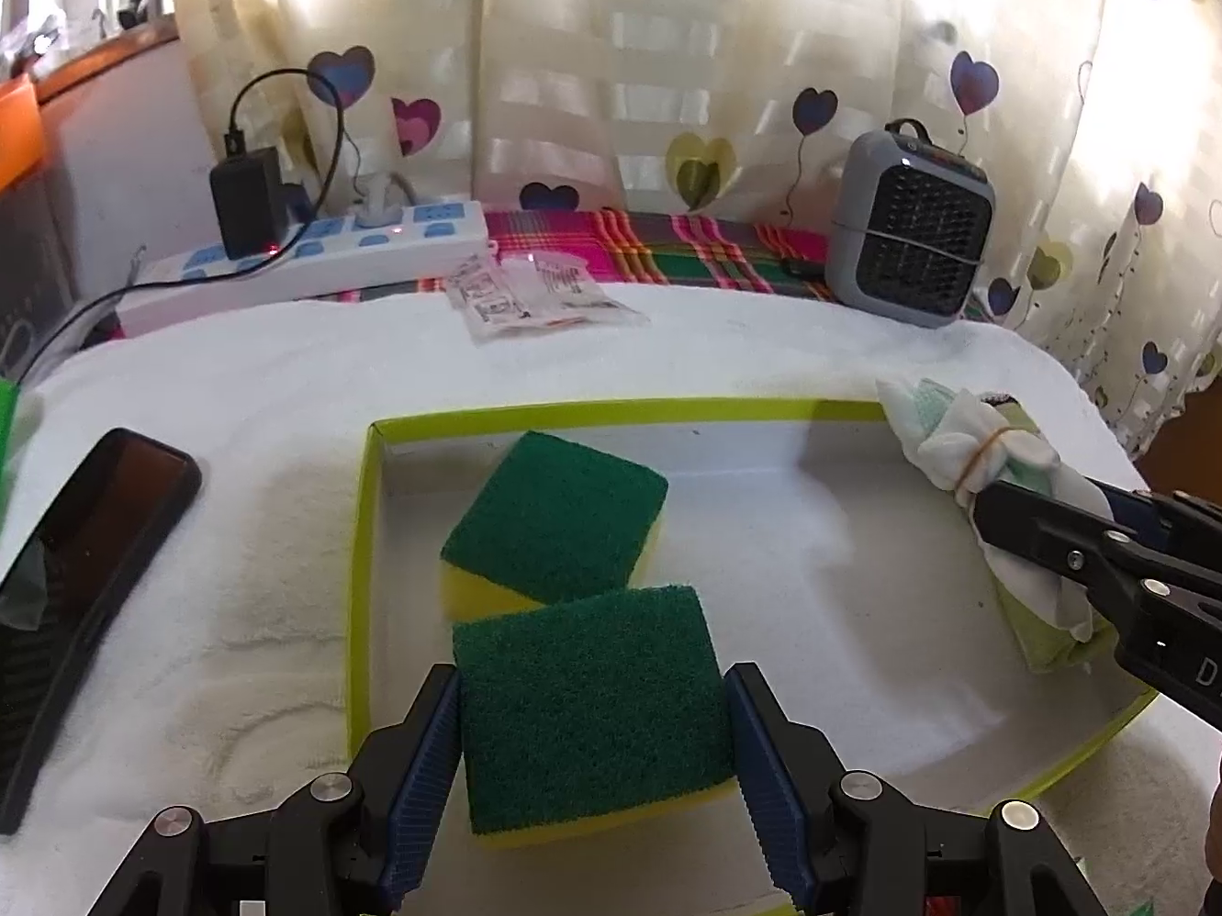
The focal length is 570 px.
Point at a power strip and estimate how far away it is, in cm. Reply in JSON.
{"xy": [341, 251], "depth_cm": 28.5}
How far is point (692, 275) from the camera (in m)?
0.348
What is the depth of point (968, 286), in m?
0.313
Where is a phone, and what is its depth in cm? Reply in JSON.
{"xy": [111, 517], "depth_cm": 15.2}
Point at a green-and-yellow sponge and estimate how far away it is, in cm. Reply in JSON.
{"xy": [559, 525], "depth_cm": 15.0}
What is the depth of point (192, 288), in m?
0.261
